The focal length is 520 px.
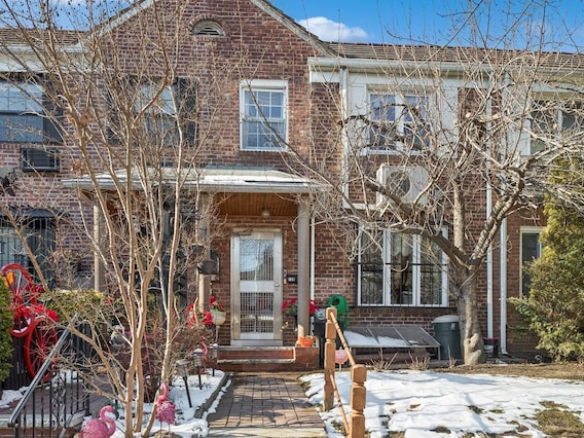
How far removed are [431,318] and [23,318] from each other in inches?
290

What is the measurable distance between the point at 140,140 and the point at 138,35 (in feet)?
5.17

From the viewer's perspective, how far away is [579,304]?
28.4 ft

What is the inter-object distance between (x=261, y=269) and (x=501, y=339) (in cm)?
495

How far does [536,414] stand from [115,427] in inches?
168

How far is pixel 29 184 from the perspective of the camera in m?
9.63

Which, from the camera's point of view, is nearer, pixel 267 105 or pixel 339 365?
pixel 339 365

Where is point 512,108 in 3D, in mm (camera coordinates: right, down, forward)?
(2998, -1503, 7108)

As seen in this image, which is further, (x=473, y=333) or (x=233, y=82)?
(x=233, y=82)

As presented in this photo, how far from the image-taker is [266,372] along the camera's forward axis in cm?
849

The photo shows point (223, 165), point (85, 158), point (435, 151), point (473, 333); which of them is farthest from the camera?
point (223, 165)

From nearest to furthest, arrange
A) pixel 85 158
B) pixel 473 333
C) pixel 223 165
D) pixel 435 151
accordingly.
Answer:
1. pixel 85 158
2. pixel 435 151
3. pixel 473 333
4. pixel 223 165

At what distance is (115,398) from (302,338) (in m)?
4.80

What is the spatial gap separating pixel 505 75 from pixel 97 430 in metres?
7.83

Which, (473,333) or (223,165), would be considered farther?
(223,165)

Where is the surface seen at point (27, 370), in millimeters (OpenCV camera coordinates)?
(-3146, 1802, 6095)

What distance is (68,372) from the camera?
22.7 ft

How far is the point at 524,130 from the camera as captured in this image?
20.8ft

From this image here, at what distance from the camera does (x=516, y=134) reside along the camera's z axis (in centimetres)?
879

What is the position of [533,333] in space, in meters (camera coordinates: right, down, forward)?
(4.62, 2.20, 10.03)

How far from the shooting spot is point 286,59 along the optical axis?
10383 millimetres

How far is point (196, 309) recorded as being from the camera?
7809 mm

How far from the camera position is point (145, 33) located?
14.5 feet
